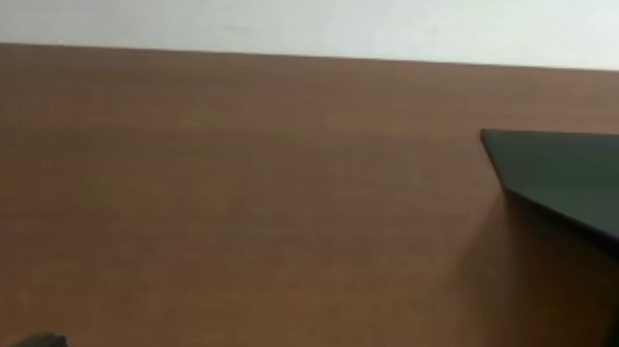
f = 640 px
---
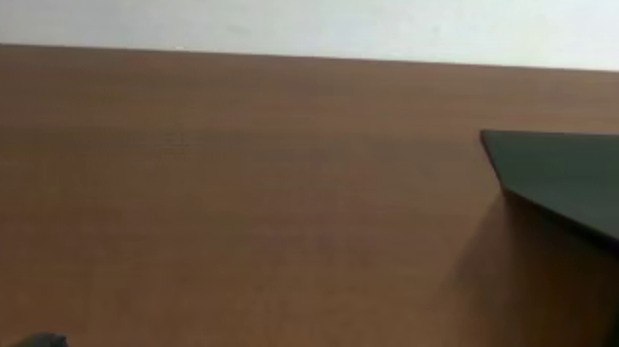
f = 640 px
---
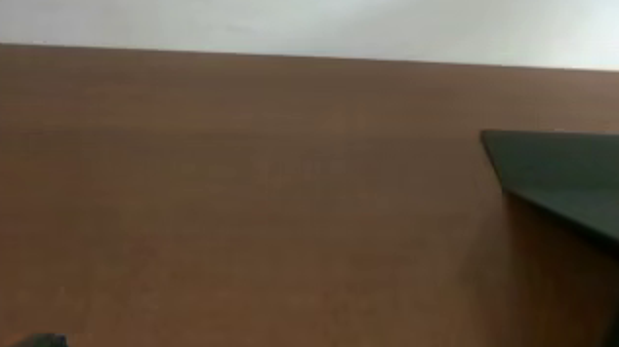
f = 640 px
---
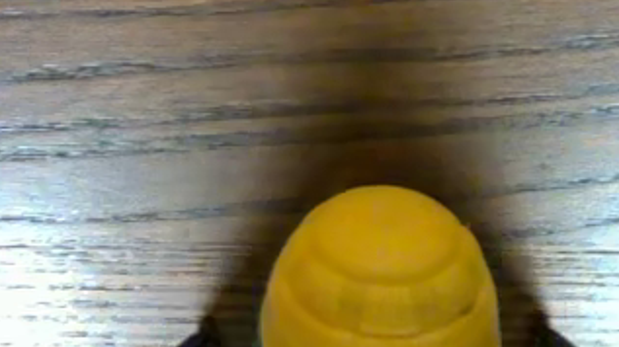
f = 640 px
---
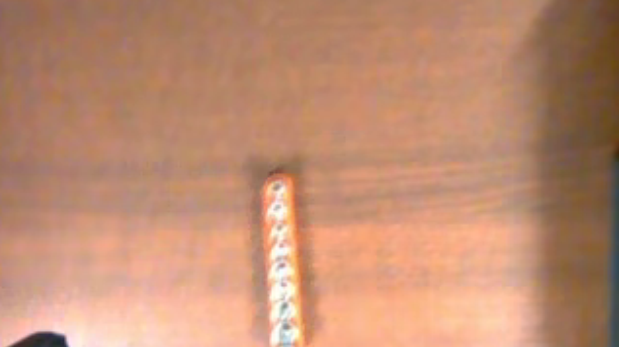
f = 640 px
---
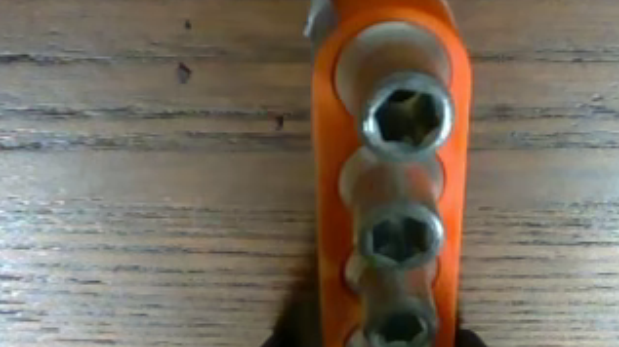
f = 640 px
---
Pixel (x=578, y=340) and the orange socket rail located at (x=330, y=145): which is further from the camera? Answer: pixel (x=578, y=340)
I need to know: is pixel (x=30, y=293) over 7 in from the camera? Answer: nope
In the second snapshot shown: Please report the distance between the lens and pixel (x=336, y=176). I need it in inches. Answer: about 17.9 in
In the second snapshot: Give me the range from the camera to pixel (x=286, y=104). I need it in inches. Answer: about 21.3 in
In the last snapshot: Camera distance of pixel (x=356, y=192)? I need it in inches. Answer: about 2.9 in
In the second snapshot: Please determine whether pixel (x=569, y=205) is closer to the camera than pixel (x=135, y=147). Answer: yep
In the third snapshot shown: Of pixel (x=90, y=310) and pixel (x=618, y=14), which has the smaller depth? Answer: pixel (x=90, y=310)
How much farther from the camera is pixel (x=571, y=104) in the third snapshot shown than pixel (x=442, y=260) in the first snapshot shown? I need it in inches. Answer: 7.3 in
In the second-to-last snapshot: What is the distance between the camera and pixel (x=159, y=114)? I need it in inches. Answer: about 16.3 in
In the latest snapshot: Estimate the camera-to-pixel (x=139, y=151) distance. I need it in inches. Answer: about 3.2 in
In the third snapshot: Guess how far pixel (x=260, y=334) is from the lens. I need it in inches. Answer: about 13.0 in
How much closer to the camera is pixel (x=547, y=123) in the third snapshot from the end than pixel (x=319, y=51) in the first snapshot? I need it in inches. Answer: 21.6 in
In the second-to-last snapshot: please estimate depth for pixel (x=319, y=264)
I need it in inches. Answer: about 16.4 in
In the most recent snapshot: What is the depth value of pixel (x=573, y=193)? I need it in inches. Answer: about 3.2 in
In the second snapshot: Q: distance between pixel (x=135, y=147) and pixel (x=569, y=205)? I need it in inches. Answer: about 12.0 in
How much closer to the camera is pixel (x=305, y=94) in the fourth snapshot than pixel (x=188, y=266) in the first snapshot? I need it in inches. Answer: 11.4 in
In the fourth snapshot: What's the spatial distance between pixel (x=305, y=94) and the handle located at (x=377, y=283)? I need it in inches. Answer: about 1.0 in
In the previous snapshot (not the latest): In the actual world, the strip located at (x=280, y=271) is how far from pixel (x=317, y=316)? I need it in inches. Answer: about 1.6 in
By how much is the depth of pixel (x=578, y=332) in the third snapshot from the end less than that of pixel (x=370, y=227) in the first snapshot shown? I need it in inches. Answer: 12.3 in
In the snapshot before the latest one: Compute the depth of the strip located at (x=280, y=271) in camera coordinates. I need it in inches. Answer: about 16.1 in
